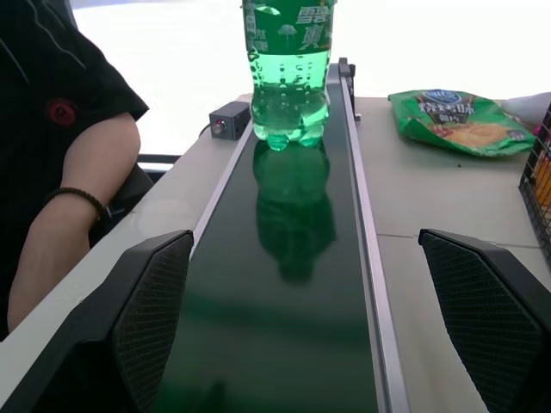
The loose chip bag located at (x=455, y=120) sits 17.3in from the camera.
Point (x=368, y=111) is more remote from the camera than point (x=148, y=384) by 18.1in.
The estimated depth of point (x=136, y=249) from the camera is 3.1in.
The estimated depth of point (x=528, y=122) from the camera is 16.4in.
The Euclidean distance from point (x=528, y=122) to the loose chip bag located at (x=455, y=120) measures 3.2in.
